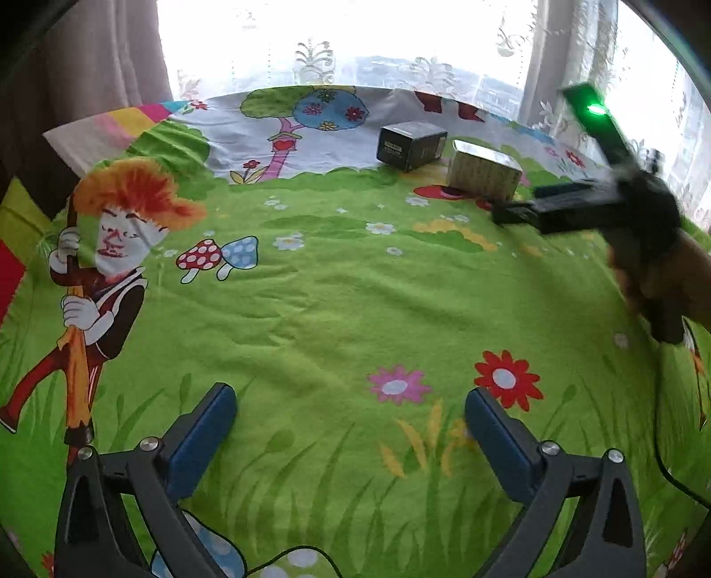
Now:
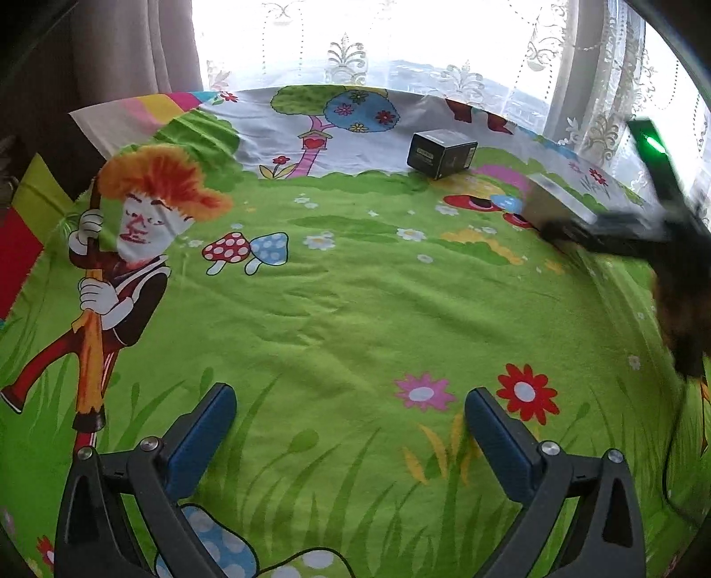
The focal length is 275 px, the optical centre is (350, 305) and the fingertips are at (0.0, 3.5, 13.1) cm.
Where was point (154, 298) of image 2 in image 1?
[133, 310]
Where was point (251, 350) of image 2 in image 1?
[224, 354]
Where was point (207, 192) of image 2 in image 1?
[180, 202]
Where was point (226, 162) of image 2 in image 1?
[198, 171]
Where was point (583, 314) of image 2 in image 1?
[563, 295]
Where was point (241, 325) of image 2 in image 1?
[216, 330]
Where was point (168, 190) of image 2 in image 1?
[142, 203]
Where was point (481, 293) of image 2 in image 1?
[454, 281]
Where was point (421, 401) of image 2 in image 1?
[396, 394]
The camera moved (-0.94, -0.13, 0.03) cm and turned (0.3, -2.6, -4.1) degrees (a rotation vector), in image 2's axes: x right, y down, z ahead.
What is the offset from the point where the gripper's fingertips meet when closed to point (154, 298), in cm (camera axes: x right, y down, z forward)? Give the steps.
Same point in image 1: (133, 310)
Lens distortion: too large to triangulate
Estimated depth ~ 14.7 cm
Right of the camera ~ -12.9 cm
Down from the camera ~ -0.5 cm
From the fingertips = (right, down, depth) - fingertips = (-12.9, -0.5, 14.7) - (0.0, 3.5, 13.1) = (-12.9, -4.0, 1.6) cm
Would the fingertips close on that exact spot? no
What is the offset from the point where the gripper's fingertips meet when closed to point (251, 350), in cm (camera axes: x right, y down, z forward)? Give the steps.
Same point in image 1: (224, 354)
Lens distortion: too large to triangulate
Estimated depth ~ 12.9 cm
Right of the camera ~ -4.9 cm
Down from the camera ~ 2.2 cm
From the fingertips = (right, down, depth) - fingertips = (-4.9, 2.2, 12.9) - (0.0, 3.5, 13.1) = (-4.9, -1.3, -0.2) cm
Would the fingertips close on that exact spot? maybe
